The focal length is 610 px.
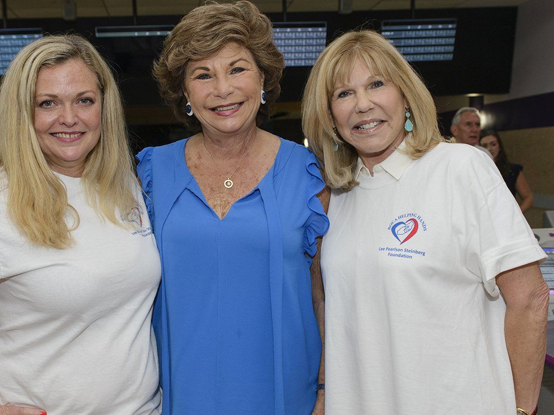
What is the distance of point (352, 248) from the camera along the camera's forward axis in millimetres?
1351

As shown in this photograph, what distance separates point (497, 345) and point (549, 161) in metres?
5.86

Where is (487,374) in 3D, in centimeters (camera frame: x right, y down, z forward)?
(43, 34, 128)

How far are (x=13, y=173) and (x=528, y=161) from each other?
263 inches

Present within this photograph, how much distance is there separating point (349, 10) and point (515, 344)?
17.4 ft

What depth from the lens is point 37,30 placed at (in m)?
5.50

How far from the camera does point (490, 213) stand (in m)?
1.25

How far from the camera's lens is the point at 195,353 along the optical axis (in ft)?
4.43

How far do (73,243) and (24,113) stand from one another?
0.30m

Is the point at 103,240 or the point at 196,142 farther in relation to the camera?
the point at 196,142

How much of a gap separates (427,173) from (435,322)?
1.03ft

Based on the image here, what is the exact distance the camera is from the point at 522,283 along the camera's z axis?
127 cm

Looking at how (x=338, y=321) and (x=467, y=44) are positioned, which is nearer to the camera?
(x=338, y=321)

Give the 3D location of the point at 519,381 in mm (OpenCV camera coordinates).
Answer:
(509, 366, 1317)

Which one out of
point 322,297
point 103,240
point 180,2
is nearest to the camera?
point 103,240

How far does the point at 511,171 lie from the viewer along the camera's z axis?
491 cm

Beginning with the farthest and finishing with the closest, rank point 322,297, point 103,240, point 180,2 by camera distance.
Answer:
point 180,2, point 322,297, point 103,240

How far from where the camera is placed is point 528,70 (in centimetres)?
672

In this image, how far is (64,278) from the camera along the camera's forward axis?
1.19m

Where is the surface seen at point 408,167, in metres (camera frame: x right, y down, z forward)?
(0.29, -0.09, 1.36)

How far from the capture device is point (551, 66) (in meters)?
6.40

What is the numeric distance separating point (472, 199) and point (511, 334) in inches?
12.0
